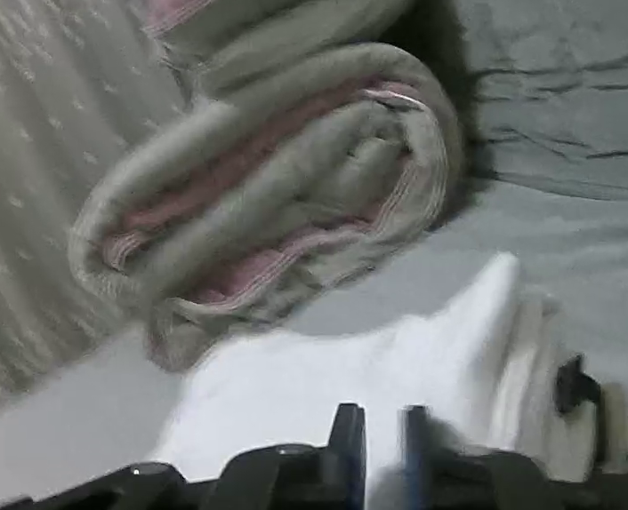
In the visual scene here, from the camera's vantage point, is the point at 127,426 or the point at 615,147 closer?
the point at 615,147

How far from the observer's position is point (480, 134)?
2.641ft

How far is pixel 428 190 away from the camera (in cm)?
75.8

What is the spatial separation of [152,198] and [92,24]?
1.58 metres

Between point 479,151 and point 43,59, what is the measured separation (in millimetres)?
1780

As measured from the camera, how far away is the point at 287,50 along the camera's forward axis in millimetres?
779

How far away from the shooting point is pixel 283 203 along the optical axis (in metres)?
0.80

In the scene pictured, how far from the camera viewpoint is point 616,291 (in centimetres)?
35.0

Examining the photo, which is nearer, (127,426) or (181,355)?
(127,426)

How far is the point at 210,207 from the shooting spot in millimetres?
795

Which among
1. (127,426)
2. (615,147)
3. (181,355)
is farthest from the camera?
(181,355)

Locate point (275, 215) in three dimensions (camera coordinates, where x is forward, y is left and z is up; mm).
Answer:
(803, 47, 48)

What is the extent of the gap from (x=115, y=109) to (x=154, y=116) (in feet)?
0.45

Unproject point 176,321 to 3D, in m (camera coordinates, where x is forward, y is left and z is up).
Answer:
(0.813, 0.171, -0.081)

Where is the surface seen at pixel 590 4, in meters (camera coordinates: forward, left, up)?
(0.538, -0.247, 0.230)

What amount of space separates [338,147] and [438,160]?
11.9 centimetres

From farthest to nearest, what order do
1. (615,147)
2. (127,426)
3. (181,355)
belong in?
(181,355), (127,426), (615,147)

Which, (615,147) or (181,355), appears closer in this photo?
(615,147)

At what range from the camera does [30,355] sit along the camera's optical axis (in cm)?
212.5

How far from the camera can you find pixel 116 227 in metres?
0.79

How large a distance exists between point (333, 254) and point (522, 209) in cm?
24.5

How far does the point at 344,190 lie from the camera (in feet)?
2.59

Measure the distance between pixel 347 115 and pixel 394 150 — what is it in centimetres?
6.9
